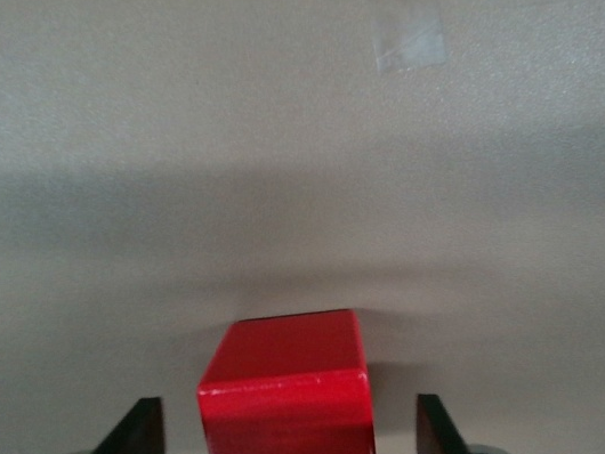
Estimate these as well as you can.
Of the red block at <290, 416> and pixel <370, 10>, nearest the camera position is the red block at <290, 416>.
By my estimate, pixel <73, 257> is 167mm from the camera.
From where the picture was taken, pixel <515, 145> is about 154mm away.
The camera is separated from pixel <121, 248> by 166mm.
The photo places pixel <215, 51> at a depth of 153mm.
